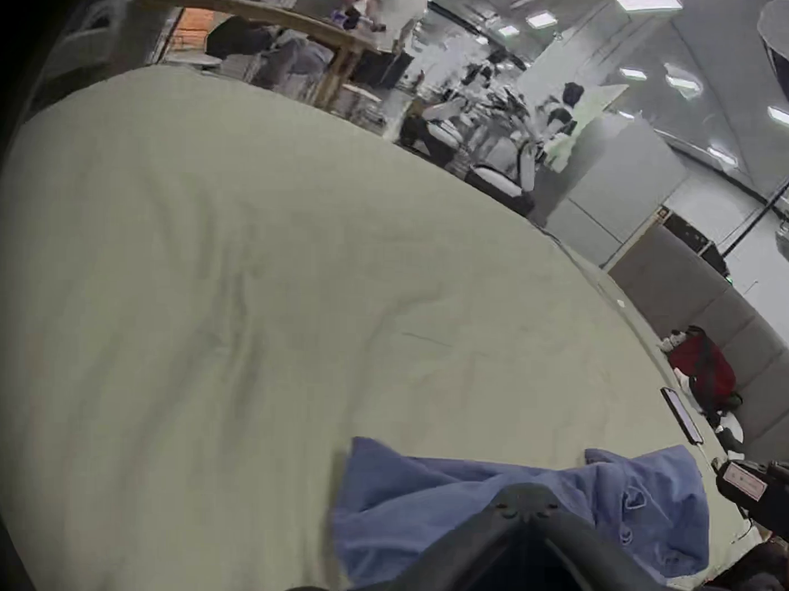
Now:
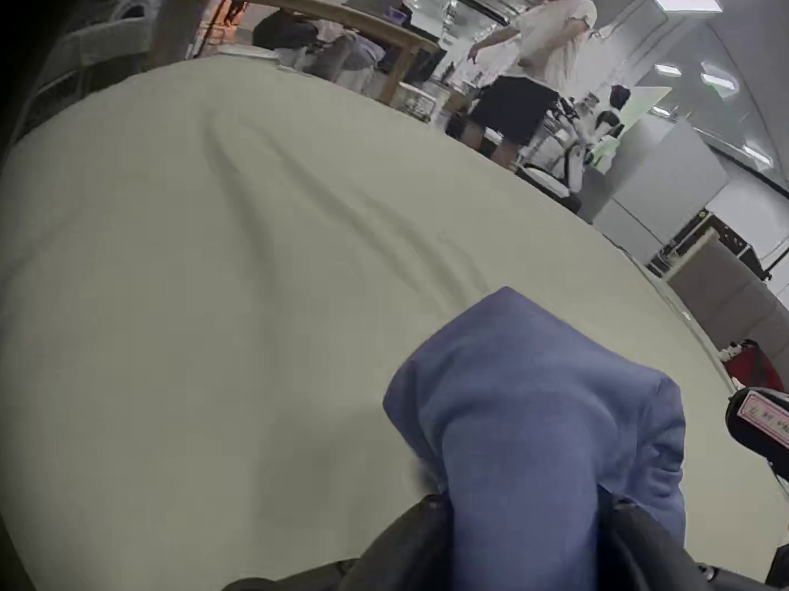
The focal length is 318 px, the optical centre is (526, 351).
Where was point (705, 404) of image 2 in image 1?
[608, 391]
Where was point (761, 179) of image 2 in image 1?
[725, 178]
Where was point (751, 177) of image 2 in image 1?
[714, 175]
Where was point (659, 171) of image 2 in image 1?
[614, 168]
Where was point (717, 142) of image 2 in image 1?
[679, 143]
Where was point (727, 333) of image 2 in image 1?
[670, 321]
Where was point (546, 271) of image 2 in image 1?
[373, 231]
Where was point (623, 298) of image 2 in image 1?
[507, 270]
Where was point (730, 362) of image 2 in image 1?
[672, 352]
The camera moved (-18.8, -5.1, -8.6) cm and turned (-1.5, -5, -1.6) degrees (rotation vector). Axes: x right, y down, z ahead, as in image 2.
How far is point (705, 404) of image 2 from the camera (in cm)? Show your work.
Match in image 1: (608, 391)
Lens distortion: too large to triangulate
Depth by eye ≈ 57.3 cm
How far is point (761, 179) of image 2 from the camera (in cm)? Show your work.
Match in image 1: (725, 178)
Lens distortion: too large to triangulate
Depth by eye ≈ 547.5 cm
